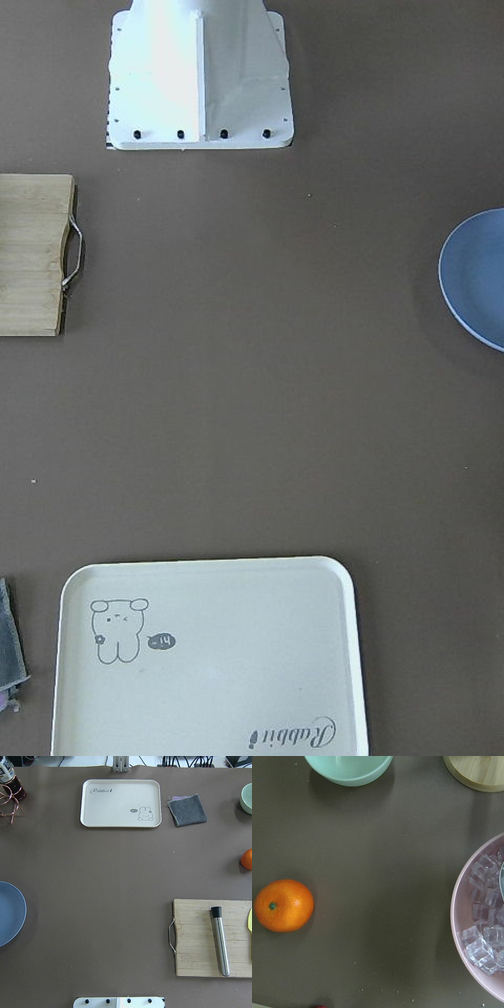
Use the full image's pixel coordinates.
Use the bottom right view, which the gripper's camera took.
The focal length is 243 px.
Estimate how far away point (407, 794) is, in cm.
38.0
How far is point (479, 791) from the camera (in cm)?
37.5
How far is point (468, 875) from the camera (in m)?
0.303
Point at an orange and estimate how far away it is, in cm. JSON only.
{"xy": [284, 905], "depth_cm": 31.7}
